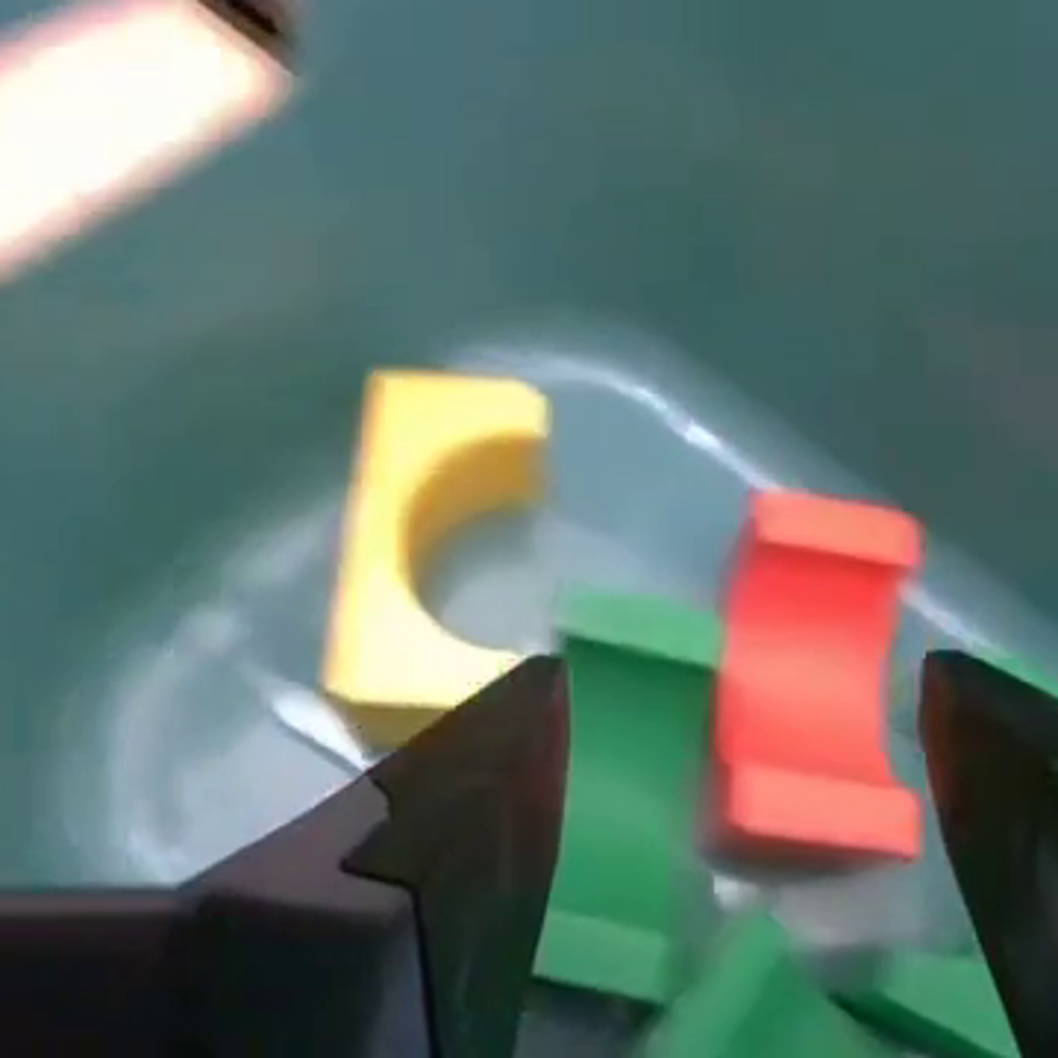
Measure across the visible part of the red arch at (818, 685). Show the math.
True size ≈ 6.0 cm
Edge pixels: (818, 498), (818, 862)
Size in pixels = 862 − 498 = 364 px
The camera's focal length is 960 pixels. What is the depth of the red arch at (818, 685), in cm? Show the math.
Distance from the camera = focal length × true size ÷ size in pixels = 960 × 6.0 ÷ 364 = 15.8 cm
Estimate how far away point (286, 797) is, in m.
0.17
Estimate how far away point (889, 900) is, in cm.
16.1
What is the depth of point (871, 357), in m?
0.18
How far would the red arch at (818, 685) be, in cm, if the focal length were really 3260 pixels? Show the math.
Distance from the camera = focal length × true size ÷ size in pixels = 3260 × 6.0 ÷ 364 = 53.7 cm
